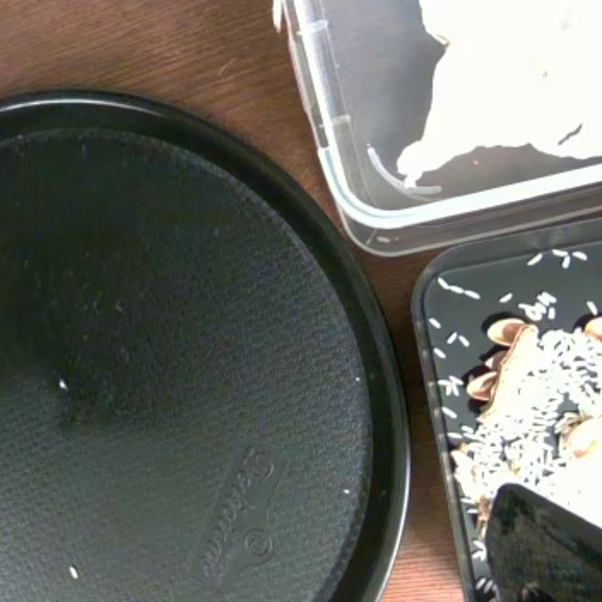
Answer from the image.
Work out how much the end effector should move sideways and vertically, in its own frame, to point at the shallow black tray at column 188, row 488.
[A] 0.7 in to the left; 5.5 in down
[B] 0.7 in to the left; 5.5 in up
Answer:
[A] 0.7 in to the left; 5.5 in down
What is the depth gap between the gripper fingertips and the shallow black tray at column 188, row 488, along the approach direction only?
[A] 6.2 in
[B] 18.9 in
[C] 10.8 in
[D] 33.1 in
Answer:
[A] 6.2 in
